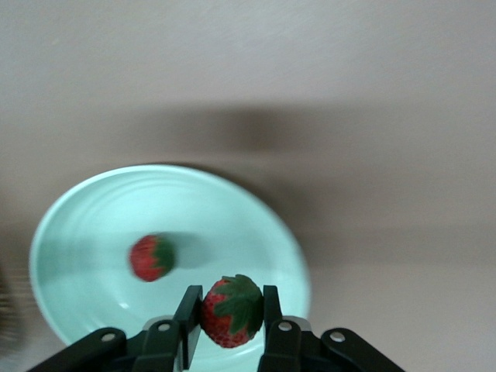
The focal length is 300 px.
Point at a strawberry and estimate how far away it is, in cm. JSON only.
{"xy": [231, 311], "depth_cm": 13.5}
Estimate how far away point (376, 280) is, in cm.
23.5
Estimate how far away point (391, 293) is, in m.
0.238
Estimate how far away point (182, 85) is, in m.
0.189
